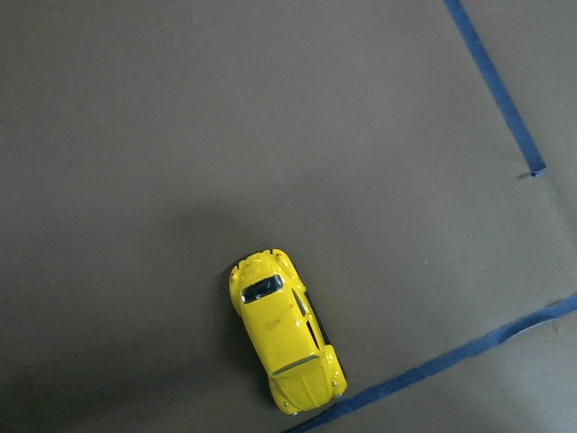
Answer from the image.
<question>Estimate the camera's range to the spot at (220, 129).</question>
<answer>Approx. 285 mm</answer>
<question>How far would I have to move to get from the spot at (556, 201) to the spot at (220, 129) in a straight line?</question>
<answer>Approx. 226 mm</answer>
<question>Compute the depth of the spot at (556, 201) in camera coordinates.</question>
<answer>Approx. 269 mm</answer>
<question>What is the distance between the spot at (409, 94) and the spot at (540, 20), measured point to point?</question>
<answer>Approx. 97 mm</answer>
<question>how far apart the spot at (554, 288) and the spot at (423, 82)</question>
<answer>Approx. 158 mm</answer>
